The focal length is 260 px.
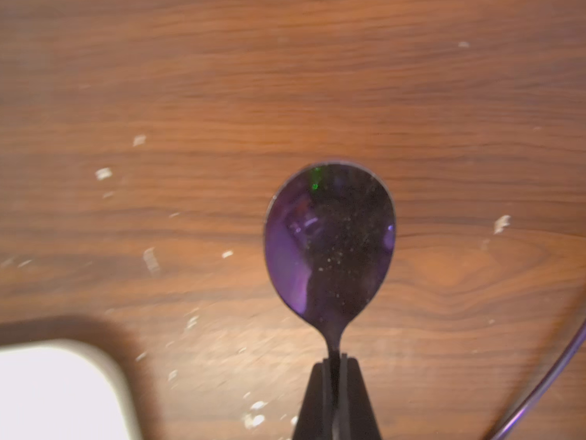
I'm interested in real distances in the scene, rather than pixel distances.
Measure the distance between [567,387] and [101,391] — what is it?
27.9cm

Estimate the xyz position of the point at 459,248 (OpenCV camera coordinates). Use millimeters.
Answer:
(95, 15, 138)

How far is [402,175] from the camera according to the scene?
0.138 metres

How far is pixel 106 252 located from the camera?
0.554ft

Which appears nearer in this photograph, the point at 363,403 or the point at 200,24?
the point at 363,403

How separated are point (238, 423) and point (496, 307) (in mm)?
173

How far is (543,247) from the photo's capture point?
5.19 inches

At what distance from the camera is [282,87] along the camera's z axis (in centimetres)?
14.2

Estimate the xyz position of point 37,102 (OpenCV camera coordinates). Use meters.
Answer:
(-0.138, -0.059, 0.163)

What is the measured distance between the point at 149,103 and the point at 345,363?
15.6 cm

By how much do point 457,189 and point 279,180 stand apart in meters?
0.099

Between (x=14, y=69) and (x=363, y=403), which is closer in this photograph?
(x=363, y=403)

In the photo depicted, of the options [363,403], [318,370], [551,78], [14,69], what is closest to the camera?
[363,403]

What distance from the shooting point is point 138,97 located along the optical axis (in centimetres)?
15.4

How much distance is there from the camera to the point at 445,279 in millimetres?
141

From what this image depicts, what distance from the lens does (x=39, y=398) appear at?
0.186 meters

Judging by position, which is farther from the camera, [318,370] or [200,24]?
[200,24]

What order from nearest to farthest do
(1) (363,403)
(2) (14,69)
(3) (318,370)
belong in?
(1) (363,403) < (3) (318,370) < (2) (14,69)

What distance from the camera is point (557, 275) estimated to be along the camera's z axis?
13.2 cm

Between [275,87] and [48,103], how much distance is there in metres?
0.125

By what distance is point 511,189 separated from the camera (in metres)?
0.131

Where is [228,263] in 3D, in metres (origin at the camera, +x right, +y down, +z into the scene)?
(-0.037, 0.024, 0.159)

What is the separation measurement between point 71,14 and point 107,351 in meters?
0.177
